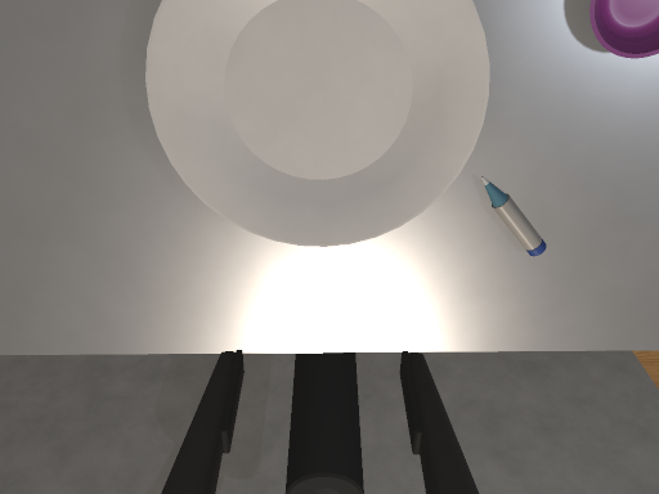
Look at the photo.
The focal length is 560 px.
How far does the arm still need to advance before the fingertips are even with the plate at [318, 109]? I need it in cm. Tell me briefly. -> Looks like 29.5 centimetres.
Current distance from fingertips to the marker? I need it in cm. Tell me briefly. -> Around 33.9 centimetres, I'd say.
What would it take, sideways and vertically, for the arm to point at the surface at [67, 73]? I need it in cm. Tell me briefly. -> Just 18.7 centimetres to the left and 0.6 centimetres up.
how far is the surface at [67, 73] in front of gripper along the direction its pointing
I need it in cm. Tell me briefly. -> Something like 29.9 centimetres.
